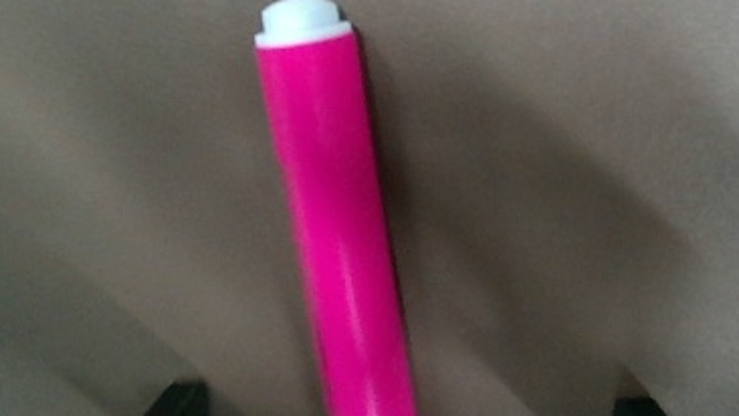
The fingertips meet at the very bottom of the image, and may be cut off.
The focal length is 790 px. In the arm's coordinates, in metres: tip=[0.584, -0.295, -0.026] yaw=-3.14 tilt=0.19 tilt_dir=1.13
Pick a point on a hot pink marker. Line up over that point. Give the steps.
Hot pink marker: at (340, 289)
Spot straight below the gripper: (413, 411)
Error right in the picture: about -0.007 m
Error up in the picture: about 0.042 m
Picture right, in the arm's axes = (cos(yaw), sin(yaw)) = (cos(-3.14), sin(-3.14)) = (-1.000, -0.002)
Picture up, in the arm's axes = (-sin(yaw), cos(yaw)) = (0.002, -1.000)
Move = error right * picture right + error up * picture up = -0.007 * (-1.000, -0.002) + 0.042 * (0.002, -1.000) = (0.007, -0.042) m
New position = tip + move = (0.584, -0.295) + (0.007, -0.042) = (0.591, -0.337) m
Distance to move = sqrt(0.007^2 + (-0.042)^2) = 0.043 m
Lined up to begin with (within 0.02 m)? 0.043 >= 0.02, so no
